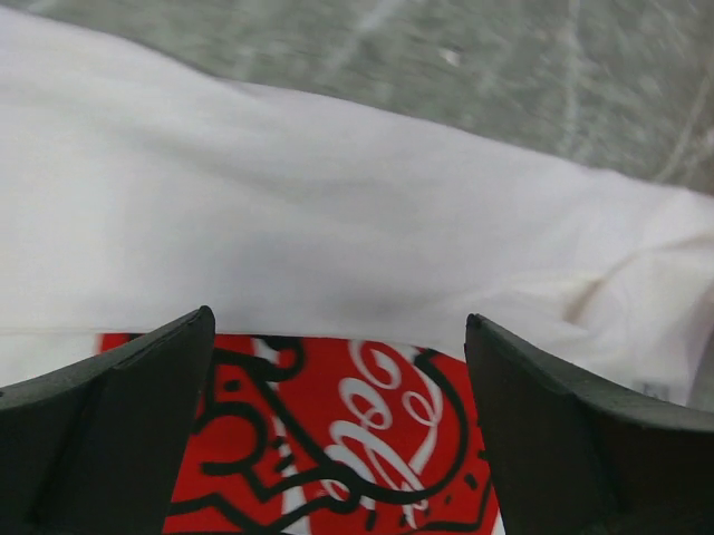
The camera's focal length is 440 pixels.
Find the real distance, not the image one, between the spot at (511,155) and the spot at (509,269). A rough figure will do. Use a full sentence. Taking depth into account, the spot at (511,155) and the spot at (509,269) are 69 mm apart.
Let me know the depth of the spot at (509,269). A rough figure will do. Use a full sentence. The distance from the camera to the spot at (509,269) is 265 mm.
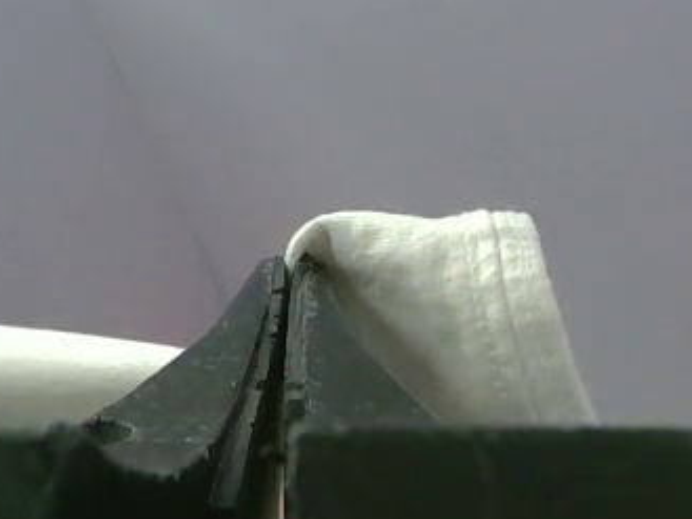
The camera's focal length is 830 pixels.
Find the real distance, not the image one, between the spot at (663,272) and the spot at (514,11). A rough figure will do. Use a full sentence. Taking depth into account, the spot at (663,272) and the spot at (514,11) are 308 mm apart.
Let me know the depth of the spot at (131,282). A rough figure will do. Use a full sentence. The distance from the camera to the spot at (131,282) is 1160 mm.
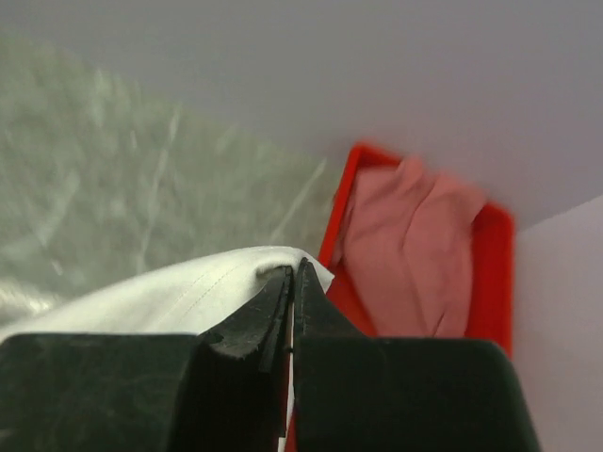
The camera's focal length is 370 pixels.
Find the real distance, not the image one, between the spot at (57,47) and the spot at (211,363). A rough figure will do. Use a full sentence. Taking depth into account, the spot at (57,47) and the spot at (211,363) are 663 mm apart.
Let me know the depth of the spot at (559,424). A rough figure will do. Use a full sentence. The distance from the camera to the spot at (559,424) is 459 mm.
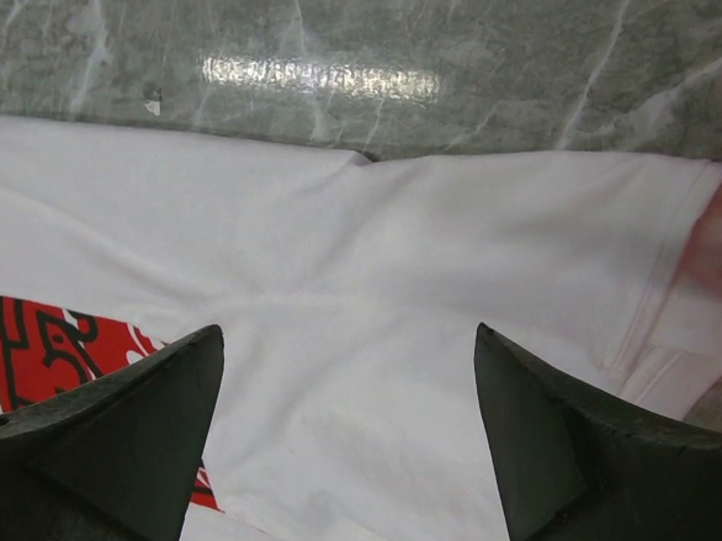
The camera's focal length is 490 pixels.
Find the real distance, not the image one, between the spot at (550,118) and the spot at (187,3). A rough figure will do. Use a full sentence. Taking depth into account, the spot at (550,118) and the spot at (187,3) are 176 mm apart.
Let me know the depth of the spot at (401,338). A rough figure will do. Use a full sentence. The distance from the camera to the spot at (401,338) is 243 mm.
